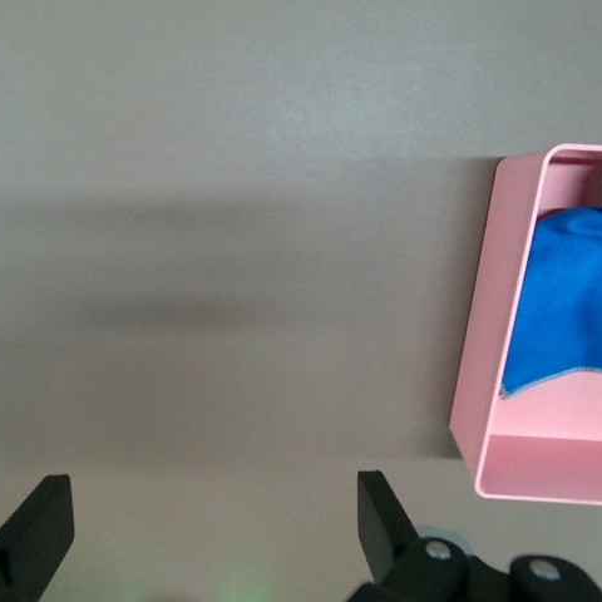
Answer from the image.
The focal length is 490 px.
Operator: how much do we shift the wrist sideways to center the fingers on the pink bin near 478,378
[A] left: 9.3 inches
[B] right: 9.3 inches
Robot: B
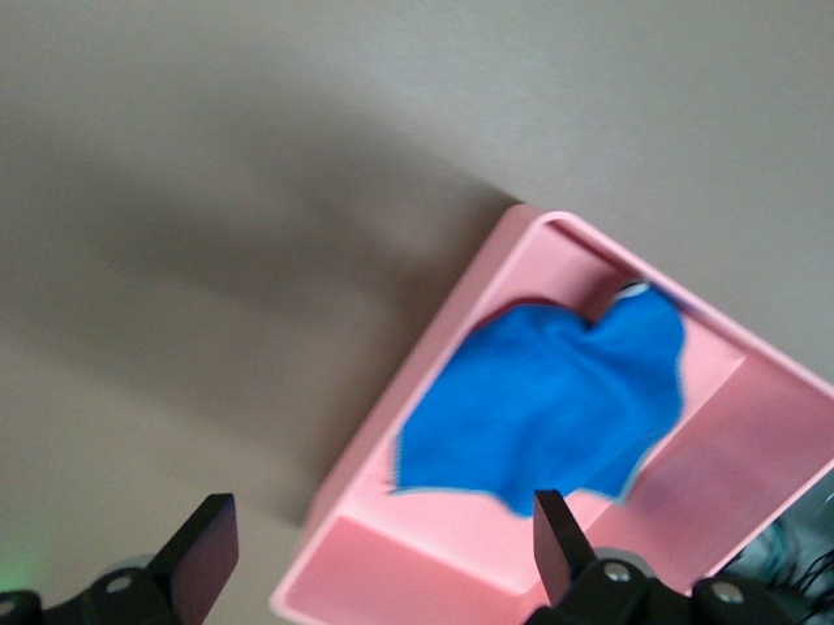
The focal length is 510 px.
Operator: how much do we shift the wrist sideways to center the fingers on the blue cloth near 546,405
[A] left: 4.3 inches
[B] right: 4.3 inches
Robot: B
